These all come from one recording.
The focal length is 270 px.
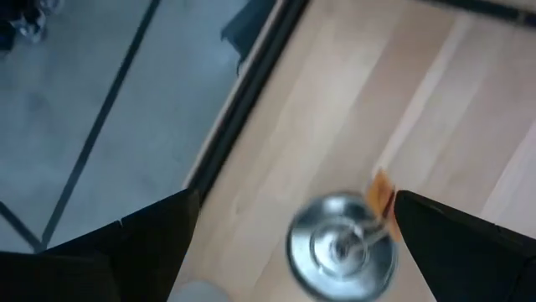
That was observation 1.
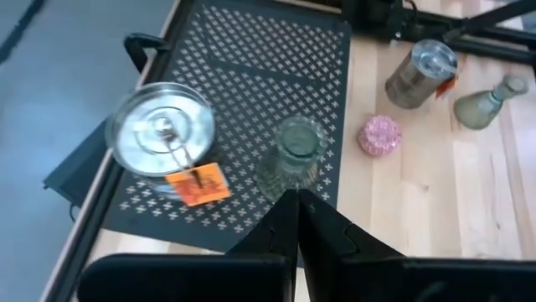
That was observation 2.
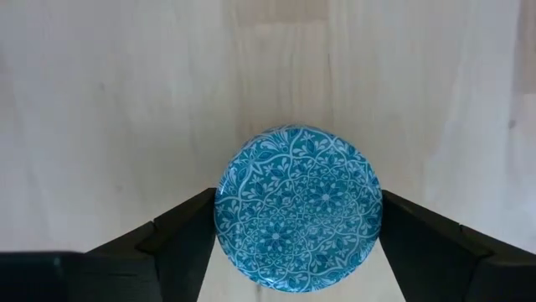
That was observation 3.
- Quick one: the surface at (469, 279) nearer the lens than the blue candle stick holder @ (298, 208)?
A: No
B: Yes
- B
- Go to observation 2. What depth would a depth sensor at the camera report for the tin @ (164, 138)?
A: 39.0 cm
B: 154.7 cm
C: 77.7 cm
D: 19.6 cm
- D
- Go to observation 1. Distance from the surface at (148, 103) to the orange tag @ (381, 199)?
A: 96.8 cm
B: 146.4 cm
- B
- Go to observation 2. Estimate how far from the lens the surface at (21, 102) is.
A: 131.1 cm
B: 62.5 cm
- A
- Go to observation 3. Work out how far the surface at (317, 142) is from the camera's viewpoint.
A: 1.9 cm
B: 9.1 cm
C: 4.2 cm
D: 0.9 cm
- B
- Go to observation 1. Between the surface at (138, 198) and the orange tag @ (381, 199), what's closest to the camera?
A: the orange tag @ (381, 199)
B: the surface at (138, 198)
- A
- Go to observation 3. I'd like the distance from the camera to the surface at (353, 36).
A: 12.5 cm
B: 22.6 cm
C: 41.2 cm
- A
